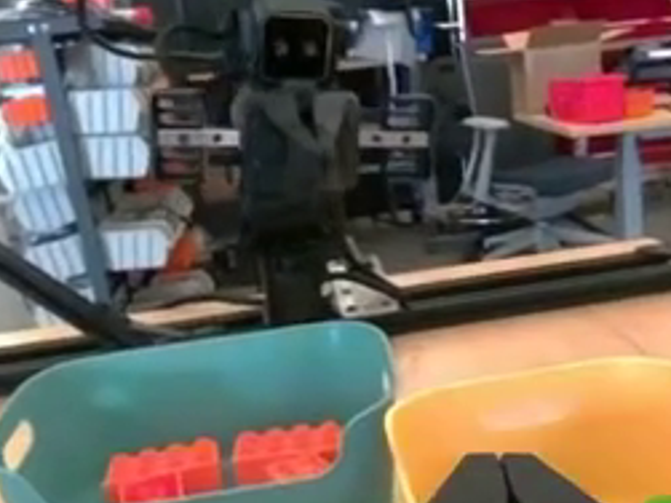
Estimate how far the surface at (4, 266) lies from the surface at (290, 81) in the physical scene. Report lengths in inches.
11.1
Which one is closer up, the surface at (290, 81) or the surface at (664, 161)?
surface at (290, 81)
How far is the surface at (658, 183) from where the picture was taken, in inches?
182.1
